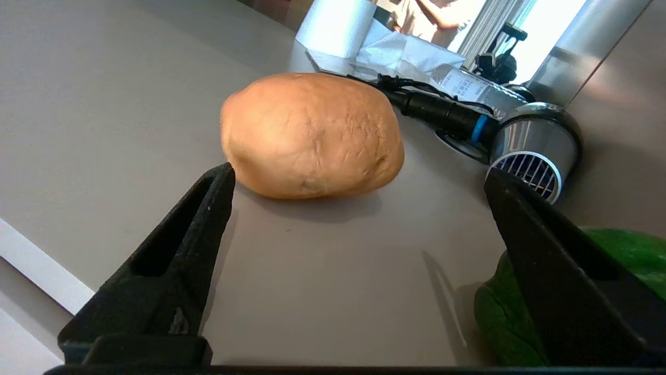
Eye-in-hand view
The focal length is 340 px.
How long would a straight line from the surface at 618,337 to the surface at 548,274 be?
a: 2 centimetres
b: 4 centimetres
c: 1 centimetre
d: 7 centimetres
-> a
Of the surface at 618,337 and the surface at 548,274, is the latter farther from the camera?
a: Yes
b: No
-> a
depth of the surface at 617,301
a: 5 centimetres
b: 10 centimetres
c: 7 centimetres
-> c
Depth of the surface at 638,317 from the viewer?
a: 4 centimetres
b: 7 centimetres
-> b
